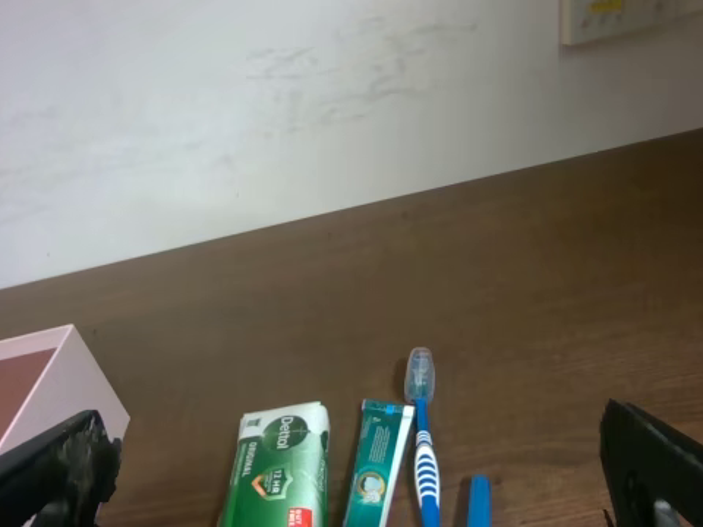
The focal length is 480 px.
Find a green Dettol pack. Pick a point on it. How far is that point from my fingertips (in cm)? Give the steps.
Where the fingertips would meet: pixel (334, 436), depth: about 9.5 cm
Green Dettol pack: pixel (276, 498), depth: about 24.2 cm
Forward = object depth - fingertip depth = 24.2 - 9.5 = 14.7 cm
Right of the fingertips: about -3.0 cm
Down from the fingertips: about 8.6 cm
Total distance = sqrt(forward^2 + right^2 + down^2) = sqrt(14.7^2 + (-3.0)^2 + 8.6^2) = 17.3 cm
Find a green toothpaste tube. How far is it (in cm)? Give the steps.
Position in the image: (384, 432)
Edge pixels: (355, 462), (398, 469)
Size in pixels = sqrt((398 - 355)^2 + (469 - 462)^2) = 44 px
Actual size: about 2.4 cm
Depth = focal length * actual size / size in pixels = 480 * 2.4 / 44 = 26.2 cm
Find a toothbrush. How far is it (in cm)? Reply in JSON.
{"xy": [419, 378], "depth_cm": 31.0}
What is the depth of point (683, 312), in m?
0.34
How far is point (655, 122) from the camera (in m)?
0.62
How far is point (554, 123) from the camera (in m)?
0.60
